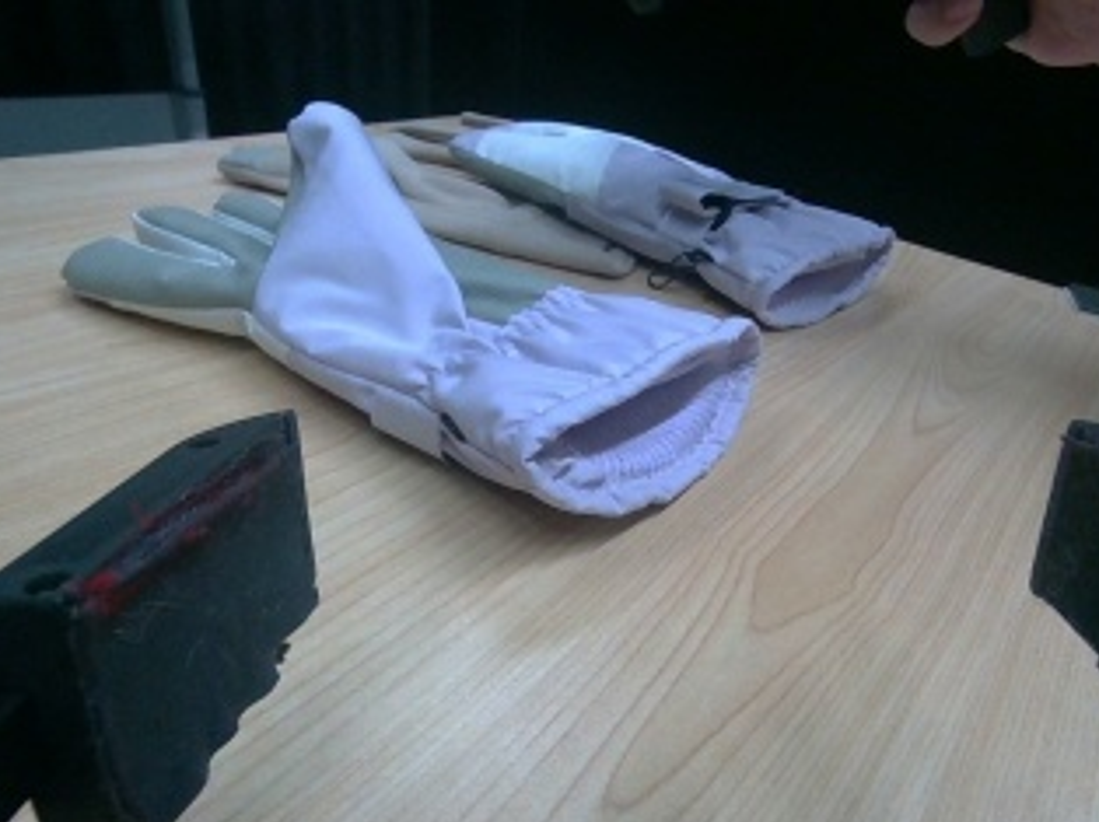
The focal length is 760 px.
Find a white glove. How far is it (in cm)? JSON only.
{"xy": [789, 253], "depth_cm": 32.6}
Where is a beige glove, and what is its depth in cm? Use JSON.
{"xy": [463, 215], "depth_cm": 39.0}
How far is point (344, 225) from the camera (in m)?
0.245
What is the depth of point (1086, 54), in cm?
27.3
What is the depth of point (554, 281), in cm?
35.0
